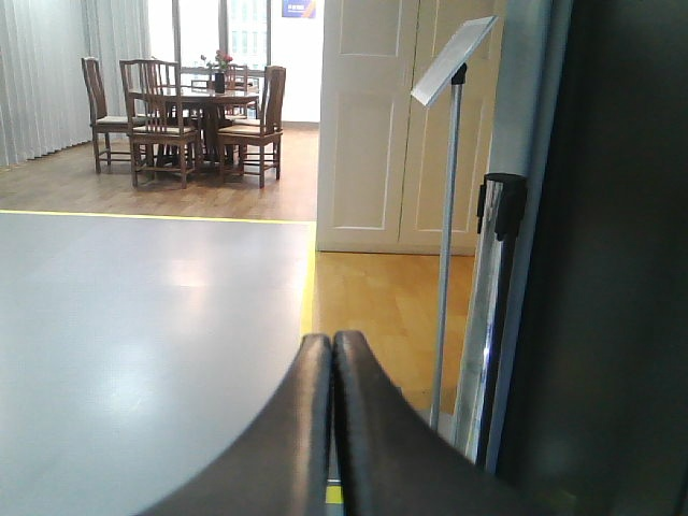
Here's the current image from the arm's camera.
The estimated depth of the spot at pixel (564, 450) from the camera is 85 centimetres.
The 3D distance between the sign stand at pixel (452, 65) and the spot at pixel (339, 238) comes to 222 centimetres.
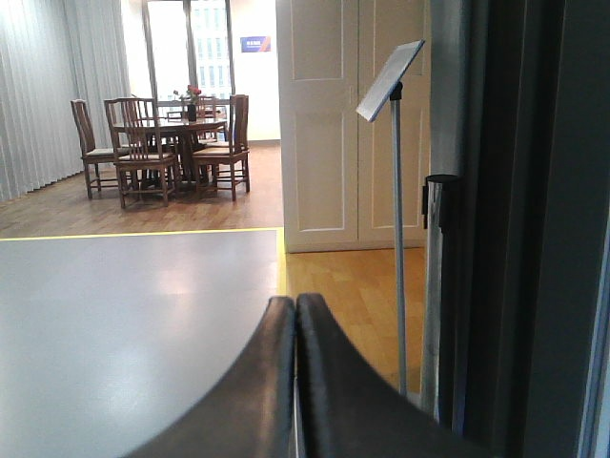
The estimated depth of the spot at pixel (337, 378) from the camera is 8 centimetres.
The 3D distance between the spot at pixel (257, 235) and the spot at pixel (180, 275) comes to 79 centimetres.
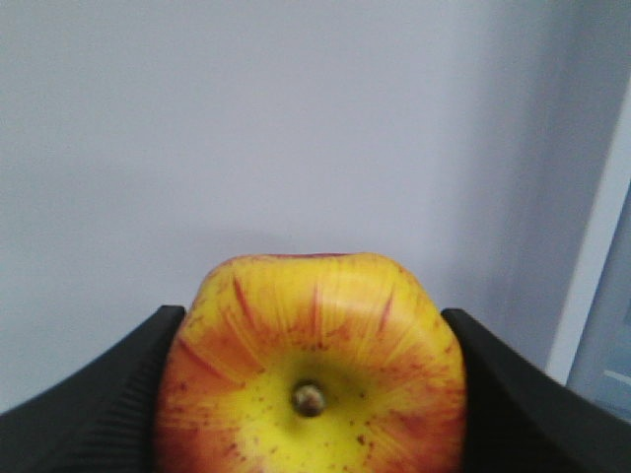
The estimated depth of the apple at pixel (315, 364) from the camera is 9 centimetres.
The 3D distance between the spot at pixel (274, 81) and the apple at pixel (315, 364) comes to 11 centimetres.
